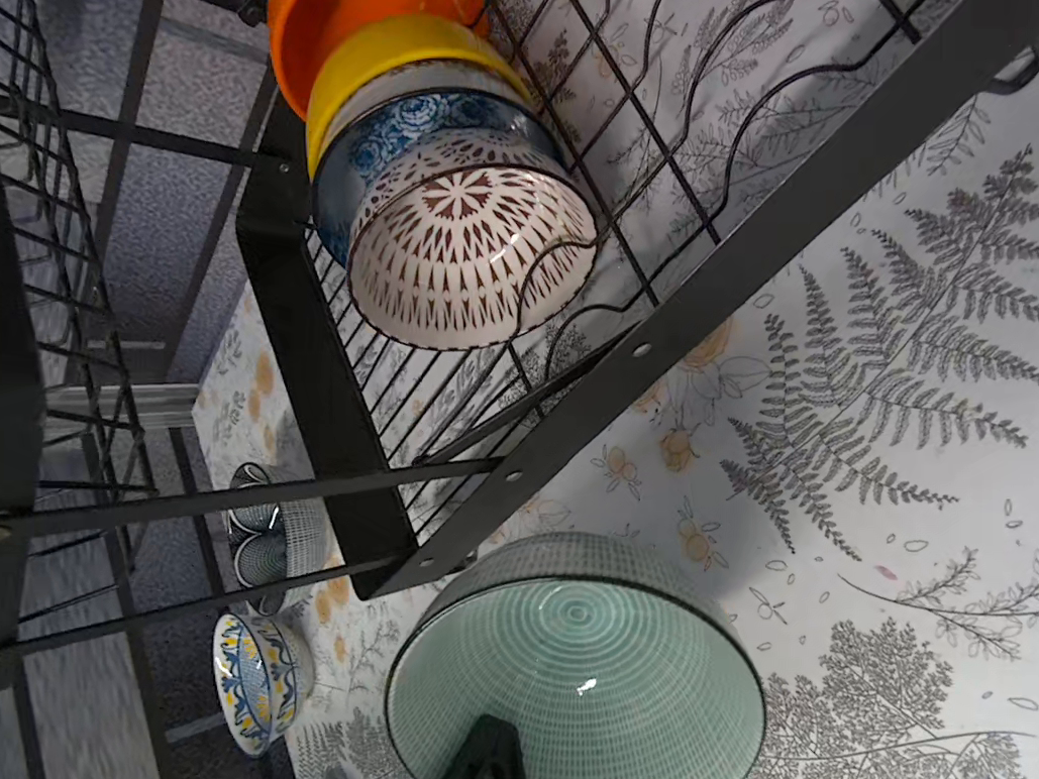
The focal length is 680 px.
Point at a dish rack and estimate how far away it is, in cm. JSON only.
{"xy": [8, 462], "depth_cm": 16.6}
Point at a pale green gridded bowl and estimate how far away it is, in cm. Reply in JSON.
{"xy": [574, 639], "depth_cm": 24.9}
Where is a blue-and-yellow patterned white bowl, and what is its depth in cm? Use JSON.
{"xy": [284, 664], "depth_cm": 58.3}
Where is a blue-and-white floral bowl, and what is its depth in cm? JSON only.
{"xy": [425, 114], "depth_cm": 27.0}
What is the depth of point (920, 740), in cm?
26.2
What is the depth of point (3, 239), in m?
0.16
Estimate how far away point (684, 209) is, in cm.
30.9
